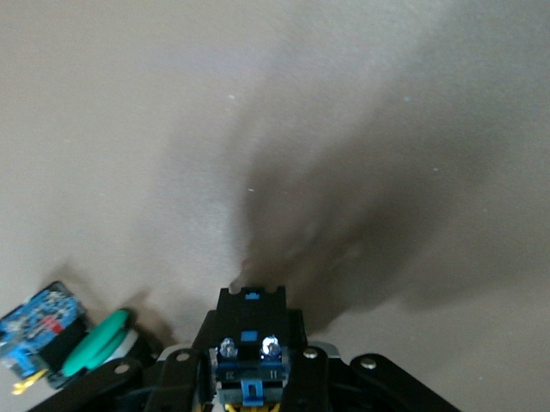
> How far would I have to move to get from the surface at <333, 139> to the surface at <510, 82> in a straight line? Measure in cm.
Around 5.8cm.
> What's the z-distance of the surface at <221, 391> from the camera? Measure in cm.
I'd say 12.2cm.
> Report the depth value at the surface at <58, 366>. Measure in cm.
The camera is 16.8cm from the surface at <58, 366>.
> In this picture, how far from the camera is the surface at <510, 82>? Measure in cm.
10.4cm, roughly.
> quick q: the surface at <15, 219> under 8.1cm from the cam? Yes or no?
no
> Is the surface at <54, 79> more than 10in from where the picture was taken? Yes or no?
no
